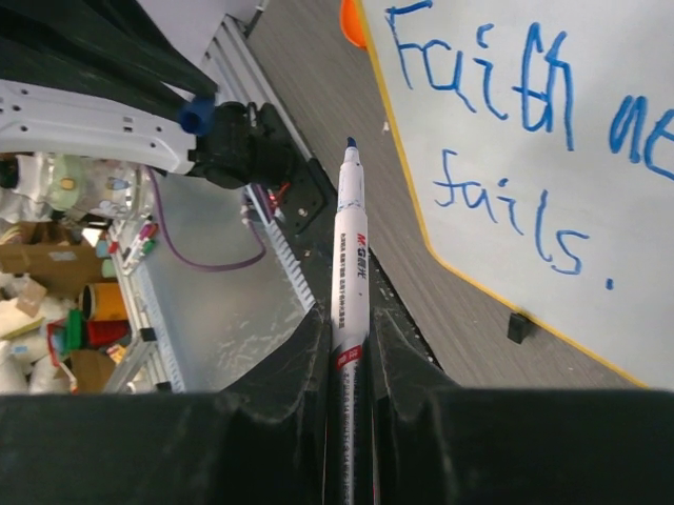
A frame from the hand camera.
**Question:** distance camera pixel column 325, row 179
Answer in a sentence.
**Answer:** Pixel column 325, row 179 lies at roughly 580 millimetres from the camera.

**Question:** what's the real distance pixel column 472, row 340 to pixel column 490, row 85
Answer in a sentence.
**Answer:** The estimated distance from pixel column 490, row 85 to pixel column 472, row 340 is 268 millimetres.

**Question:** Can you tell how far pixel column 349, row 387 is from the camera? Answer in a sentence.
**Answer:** The range from the camera to pixel column 349, row 387 is 108 millimetres.

